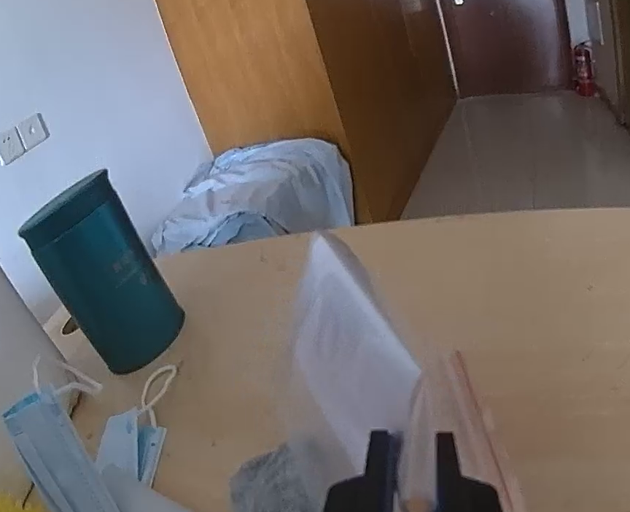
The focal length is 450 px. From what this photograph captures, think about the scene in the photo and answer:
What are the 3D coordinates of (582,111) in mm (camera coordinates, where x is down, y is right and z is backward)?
(-1097, 1795, -2630)

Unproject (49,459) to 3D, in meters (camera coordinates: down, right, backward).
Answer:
(0.096, -0.147, -0.189)

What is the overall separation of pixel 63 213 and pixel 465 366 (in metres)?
0.280

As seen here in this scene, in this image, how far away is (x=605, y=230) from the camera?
0.270m

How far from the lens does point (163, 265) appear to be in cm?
49.5

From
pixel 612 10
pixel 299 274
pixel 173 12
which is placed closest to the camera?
pixel 299 274

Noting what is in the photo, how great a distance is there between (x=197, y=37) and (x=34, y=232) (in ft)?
4.933

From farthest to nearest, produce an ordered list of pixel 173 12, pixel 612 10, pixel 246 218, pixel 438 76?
1. pixel 438 76
2. pixel 612 10
3. pixel 173 12
4. pixel 246 218

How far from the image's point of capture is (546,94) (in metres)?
3.150

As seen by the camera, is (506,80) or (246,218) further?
(506,80)

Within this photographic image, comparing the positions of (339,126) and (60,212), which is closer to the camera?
(60,212)

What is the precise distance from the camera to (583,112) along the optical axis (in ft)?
8.521

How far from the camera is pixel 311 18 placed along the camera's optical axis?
1.356m

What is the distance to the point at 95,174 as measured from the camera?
0.313 metres

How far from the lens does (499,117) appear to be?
9.527 feet

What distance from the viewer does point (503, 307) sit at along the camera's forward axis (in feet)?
0.800

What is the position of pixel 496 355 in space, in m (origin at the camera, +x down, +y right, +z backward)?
(0.051, 0.094, -0.216)

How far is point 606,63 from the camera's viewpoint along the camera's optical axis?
2.352m

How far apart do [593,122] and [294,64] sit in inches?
81.36

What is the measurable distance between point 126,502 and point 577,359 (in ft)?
0.831

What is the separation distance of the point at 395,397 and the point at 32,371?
304 millimetres

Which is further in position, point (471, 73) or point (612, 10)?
point (471, 73)

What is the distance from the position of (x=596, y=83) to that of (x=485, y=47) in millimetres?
942
